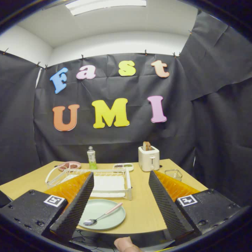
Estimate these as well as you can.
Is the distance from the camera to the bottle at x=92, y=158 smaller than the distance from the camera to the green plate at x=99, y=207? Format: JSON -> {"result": false}
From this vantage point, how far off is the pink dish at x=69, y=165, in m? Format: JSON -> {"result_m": 0.821}
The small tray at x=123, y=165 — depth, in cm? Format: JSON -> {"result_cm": 86.7}
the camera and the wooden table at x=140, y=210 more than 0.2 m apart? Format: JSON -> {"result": true}
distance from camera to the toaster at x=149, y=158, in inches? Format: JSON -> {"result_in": 28.6}
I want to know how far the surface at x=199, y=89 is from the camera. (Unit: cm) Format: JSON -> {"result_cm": 89.5}
